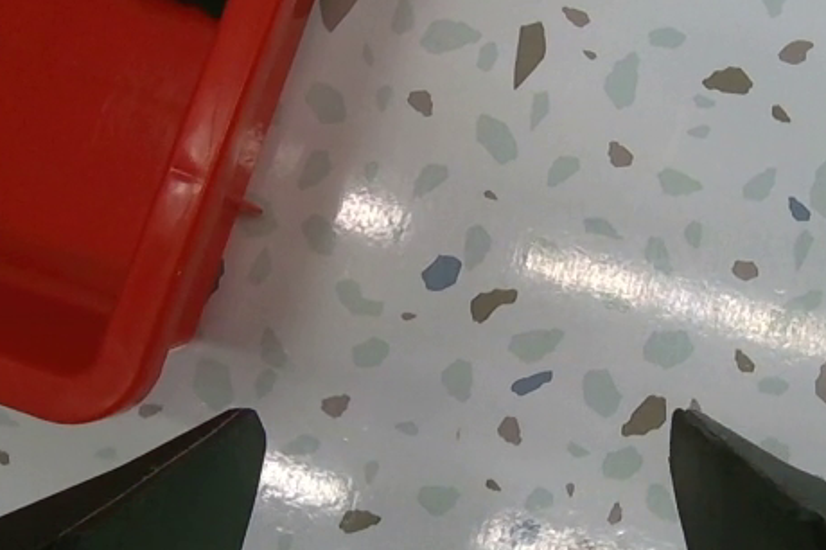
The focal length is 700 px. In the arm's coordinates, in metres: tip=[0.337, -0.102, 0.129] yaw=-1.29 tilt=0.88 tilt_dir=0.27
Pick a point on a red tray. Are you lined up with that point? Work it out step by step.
Red tray: at (92, 115)
Where the gripper would land if lowered vertically: (471, 387)
Error right in the image ≈ -0.142 m
Error up in the image ≈ 0.100 m
Image right, in the arm's axes = (cos(yaw), sin(yaw)) = (cos(-1.29), sin(-1.29)) = (0.277, -0.961)
Image up, in the arm's axes = (-sin(yaw), cos(yaw)) = (0.961, 0.277)
Move = error right * image right + error up * image up = -0.142 * (0.277, -0.961) + 0.100 * (0.961, 0.277) = (0.057, 0.164) m
Target = tip + move = (0.337, -0.102) + (0.057, 0.164) = (0.394, 0.062) m
Length of the move = sqrt(0.057^2 + 0.164^2) = 0.174 m
Lined up (within 0.02 m)? 0.174 >= 0.02, so no
